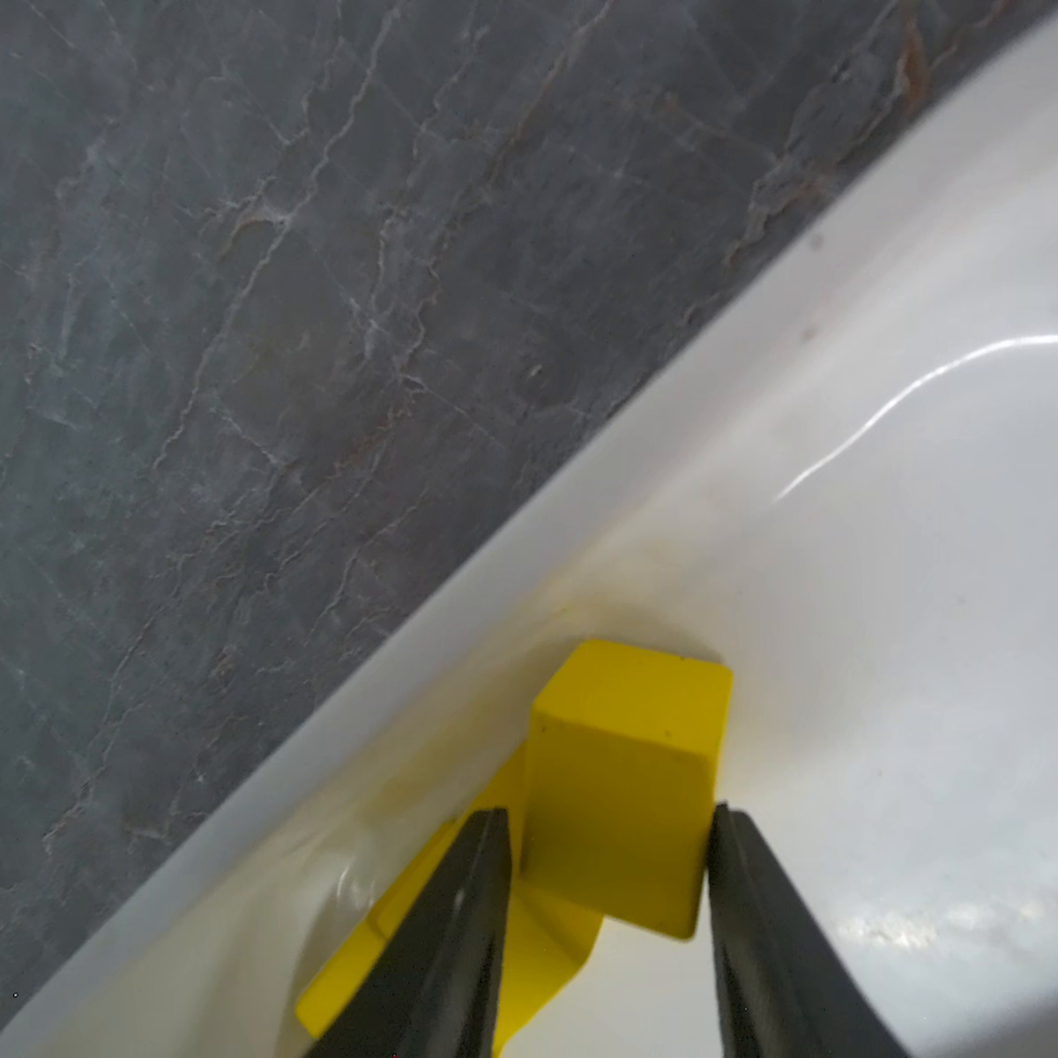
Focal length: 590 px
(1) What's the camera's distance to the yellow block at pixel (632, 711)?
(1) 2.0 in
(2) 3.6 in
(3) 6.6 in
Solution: (2) 3.6 in
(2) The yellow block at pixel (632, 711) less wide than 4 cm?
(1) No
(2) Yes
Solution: (2) Yes
